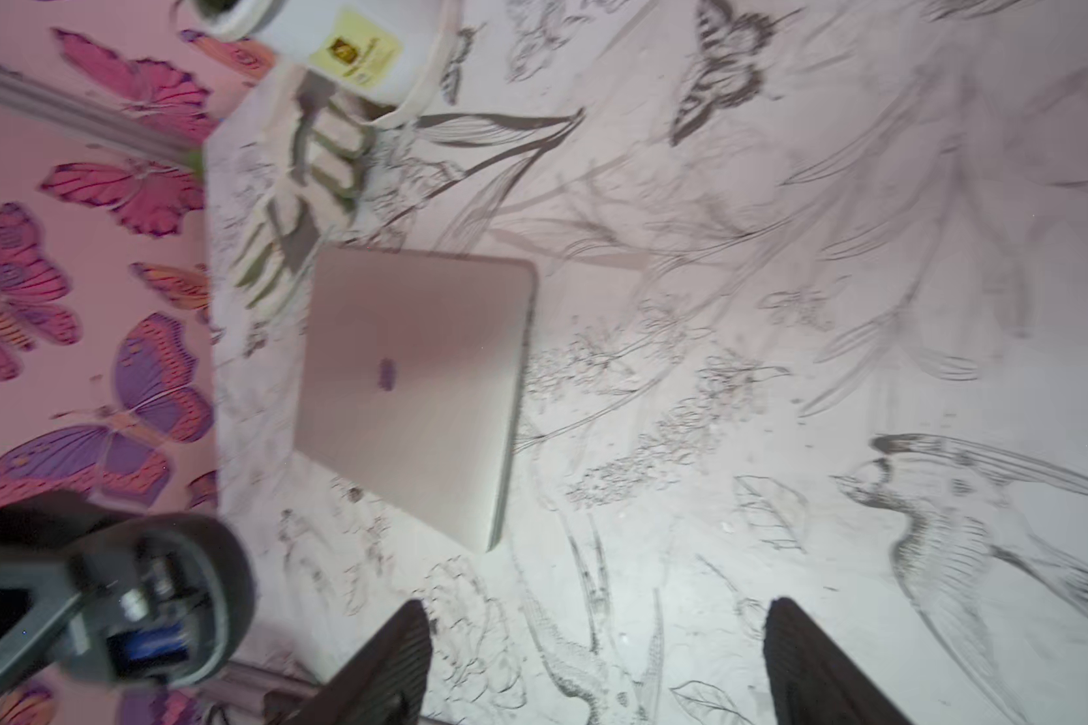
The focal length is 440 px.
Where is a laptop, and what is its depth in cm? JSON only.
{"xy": [417, 324], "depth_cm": 39.7}
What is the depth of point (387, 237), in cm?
43.6
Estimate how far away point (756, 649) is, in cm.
25.4
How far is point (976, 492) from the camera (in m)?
0.207
